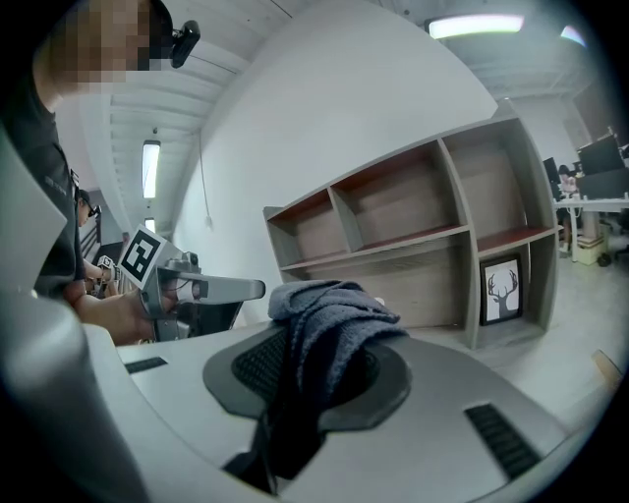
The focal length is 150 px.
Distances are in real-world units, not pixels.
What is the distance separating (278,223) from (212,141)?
1.369 meters

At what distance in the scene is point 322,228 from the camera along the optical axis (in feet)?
1.974

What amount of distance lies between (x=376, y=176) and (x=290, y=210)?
329 mm

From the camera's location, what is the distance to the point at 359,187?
0.485 meters

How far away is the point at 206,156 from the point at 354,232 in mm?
1730

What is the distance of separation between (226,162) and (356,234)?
116.2cm

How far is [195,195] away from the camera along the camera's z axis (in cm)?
155.8

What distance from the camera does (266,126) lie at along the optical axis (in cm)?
70.0

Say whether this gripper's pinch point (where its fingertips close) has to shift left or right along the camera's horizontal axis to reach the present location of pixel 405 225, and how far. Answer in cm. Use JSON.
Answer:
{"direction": "right", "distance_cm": 30.5}

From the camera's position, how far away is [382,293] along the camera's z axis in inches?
19.89

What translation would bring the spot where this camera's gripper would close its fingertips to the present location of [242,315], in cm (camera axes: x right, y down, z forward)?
(-63.1, 56.9, 110.4)

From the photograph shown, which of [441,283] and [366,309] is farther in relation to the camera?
[441,283]

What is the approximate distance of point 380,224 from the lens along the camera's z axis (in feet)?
1.561

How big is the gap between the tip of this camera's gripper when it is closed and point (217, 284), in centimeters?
11.6

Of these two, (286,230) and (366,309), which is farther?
(286,230)

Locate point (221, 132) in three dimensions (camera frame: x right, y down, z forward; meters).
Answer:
(-0.818, -1.042, 1.015)

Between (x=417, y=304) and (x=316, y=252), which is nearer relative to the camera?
(x=417, y=304)

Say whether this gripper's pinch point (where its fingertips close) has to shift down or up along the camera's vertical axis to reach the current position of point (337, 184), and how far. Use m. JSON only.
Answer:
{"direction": "up", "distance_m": 0.240}

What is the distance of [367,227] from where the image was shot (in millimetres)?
505

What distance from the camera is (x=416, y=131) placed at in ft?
1.138

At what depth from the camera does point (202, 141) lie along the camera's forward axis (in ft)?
4.272

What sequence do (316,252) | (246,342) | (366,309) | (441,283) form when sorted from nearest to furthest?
(246,342) → (366,309) → (441,283) → (316,252)

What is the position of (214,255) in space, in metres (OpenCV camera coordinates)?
(-1.003, 0.086, 1.368)

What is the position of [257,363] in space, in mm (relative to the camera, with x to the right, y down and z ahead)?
(-28, 58, 61)

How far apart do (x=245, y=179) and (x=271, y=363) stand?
1.039 metres

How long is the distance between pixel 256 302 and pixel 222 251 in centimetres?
58.1

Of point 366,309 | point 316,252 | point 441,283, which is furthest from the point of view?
point 316,252
